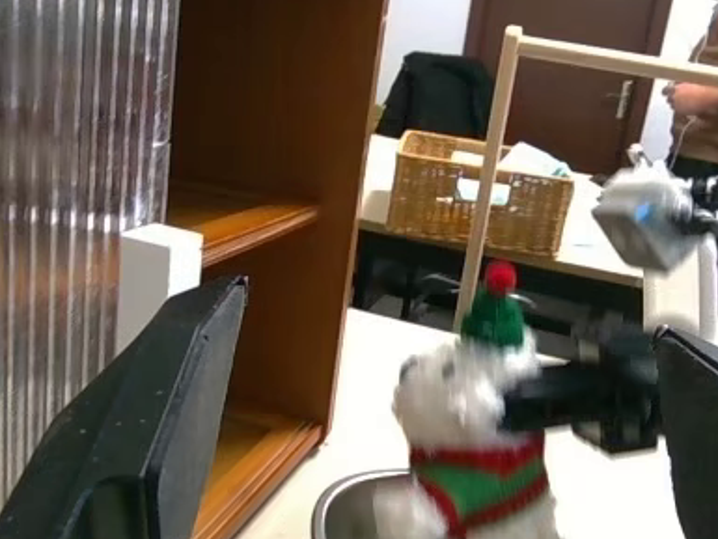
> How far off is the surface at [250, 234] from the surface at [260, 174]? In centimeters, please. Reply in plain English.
As the crow flies, the surface at [260, 174] to the surface at [250, 234] is 10.0cm.
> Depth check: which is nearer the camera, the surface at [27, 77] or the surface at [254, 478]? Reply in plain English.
Weighing the surface at [27, 77] against the surface at [254, 478] for camera distance, the nearer is the surface at [27, 77].
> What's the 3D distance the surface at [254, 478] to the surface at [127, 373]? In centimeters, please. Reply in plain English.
The straight-line distance between the surface at [254, 478] and the surface at [127, 373] is 36.9cm.
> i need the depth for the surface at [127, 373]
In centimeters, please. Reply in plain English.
The camera is separated from the surface at [127, 373] by 8.1cm.
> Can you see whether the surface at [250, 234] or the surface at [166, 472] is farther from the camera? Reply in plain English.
Given the surface at [250, 234] and the surface at [166, 472], the farther one from the lens is the surface at [250, 234].
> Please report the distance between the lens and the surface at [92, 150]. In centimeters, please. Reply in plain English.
As far as I can tell, the surface at [92, 150] is 23.3cm from the camera.
